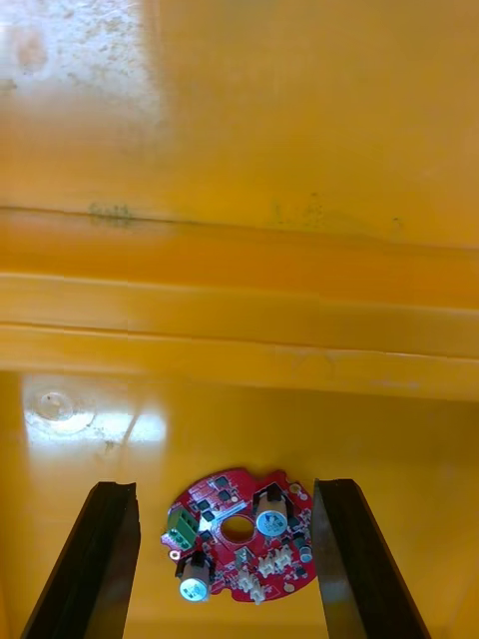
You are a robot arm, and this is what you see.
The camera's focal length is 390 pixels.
> What's the distance from my viewpoint to pixel column 295, row 465, in centimetres?
21.1 cm
> Estimate the camera's range to the round red circuit board at column 239, row 535. [centimetres]
22.1 cm
> Using depth, how far is the round red circuit board at column 239, row 535 from pixel column 280, row 547, in centimetres?
2.4 cm
> Given pixel column 73, row 180 and pixel column 67, row 454, return the one farther from the camera.
pixel column 67, row 454
> Find which of pixel column 172, row 94 and pixel column 366, row 366 lies farther from the camera.
pixel column 172, row 94
> Is the gap between the camera and pixel column 455, row 84 smaller than 21 cm? Return a boolean.
true
> Let me know whether pixel column 280, row 547 is farther from the camera than 31 cm. Return a boolean.
false
